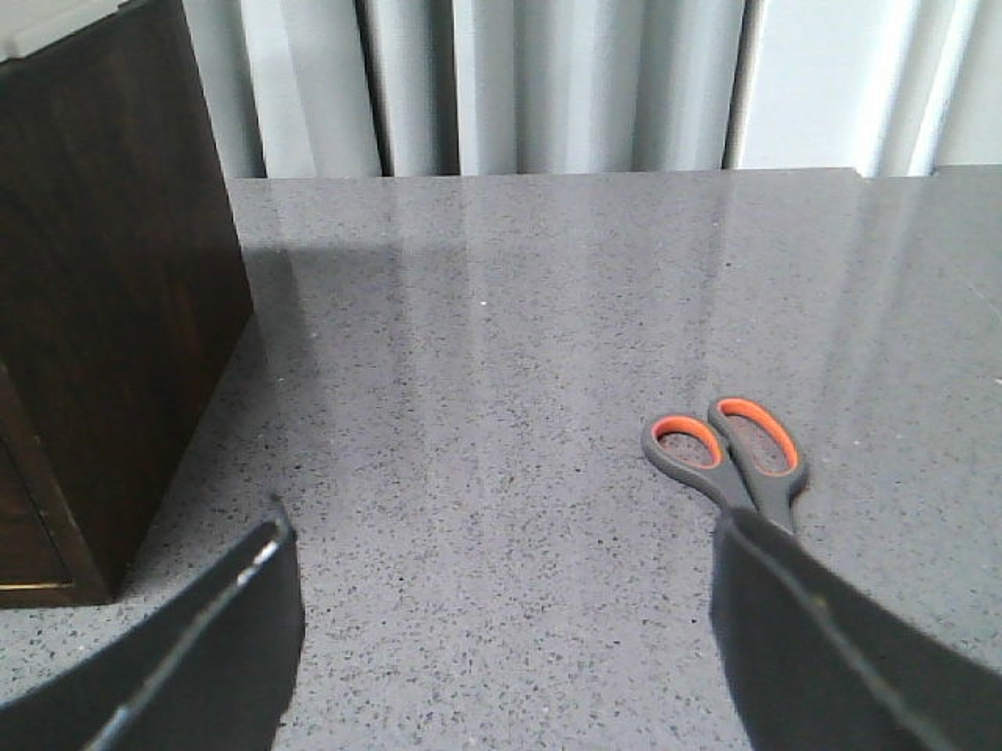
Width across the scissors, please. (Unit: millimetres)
82 millimeters
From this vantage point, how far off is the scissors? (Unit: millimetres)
375 millimeters
